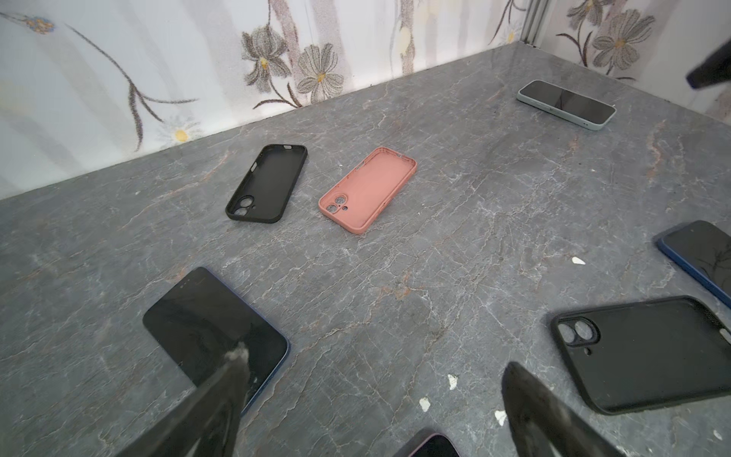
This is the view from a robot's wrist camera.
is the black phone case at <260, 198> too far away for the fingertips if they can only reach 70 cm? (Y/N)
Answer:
N
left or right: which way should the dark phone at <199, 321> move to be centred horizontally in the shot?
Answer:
right
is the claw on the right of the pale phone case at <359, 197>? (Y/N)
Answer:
Y
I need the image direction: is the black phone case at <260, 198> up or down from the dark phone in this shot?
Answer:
up
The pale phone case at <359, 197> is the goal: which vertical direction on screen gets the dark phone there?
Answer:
up
